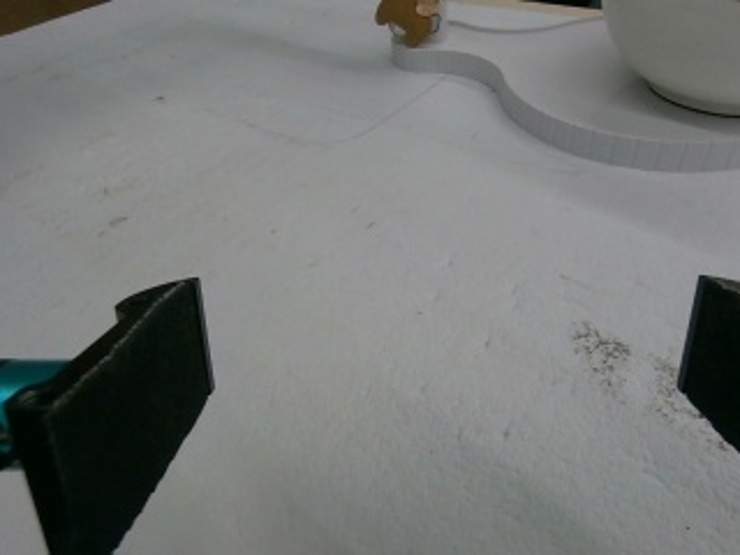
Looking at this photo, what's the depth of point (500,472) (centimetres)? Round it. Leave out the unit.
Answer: 14
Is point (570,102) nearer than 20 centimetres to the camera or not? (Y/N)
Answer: N
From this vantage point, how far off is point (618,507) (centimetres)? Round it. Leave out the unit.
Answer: 13
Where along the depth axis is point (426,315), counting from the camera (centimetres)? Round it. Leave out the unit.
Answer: 18
